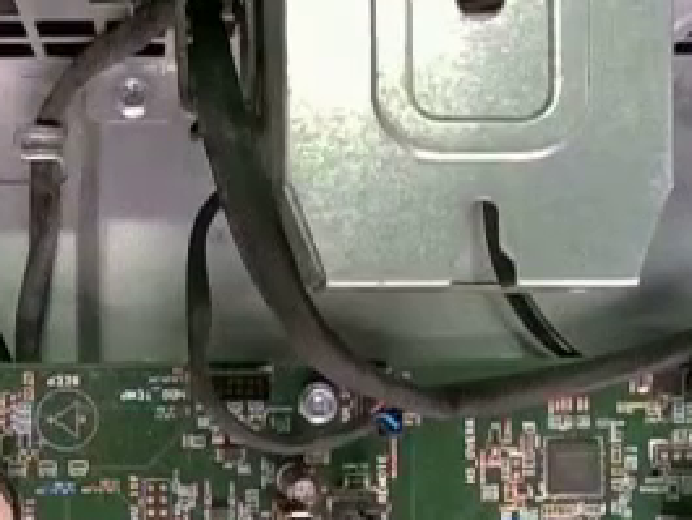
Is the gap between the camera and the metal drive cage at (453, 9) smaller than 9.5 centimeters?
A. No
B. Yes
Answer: A
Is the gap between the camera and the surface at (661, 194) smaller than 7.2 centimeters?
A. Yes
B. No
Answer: B
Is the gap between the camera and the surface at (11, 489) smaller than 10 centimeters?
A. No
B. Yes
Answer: A
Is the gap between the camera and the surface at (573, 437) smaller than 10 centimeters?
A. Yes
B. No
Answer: B
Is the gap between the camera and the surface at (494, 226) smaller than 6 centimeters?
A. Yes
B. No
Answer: B
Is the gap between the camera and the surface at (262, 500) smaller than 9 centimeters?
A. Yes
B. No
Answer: B
